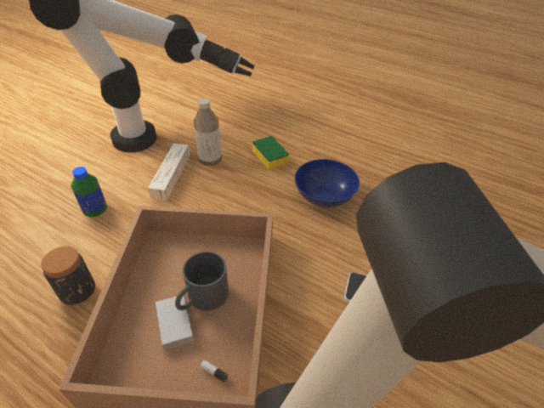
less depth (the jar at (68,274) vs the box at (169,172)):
The jar.
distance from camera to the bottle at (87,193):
927 mm.
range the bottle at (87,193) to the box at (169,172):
204 mm.
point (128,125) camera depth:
1122 mm.
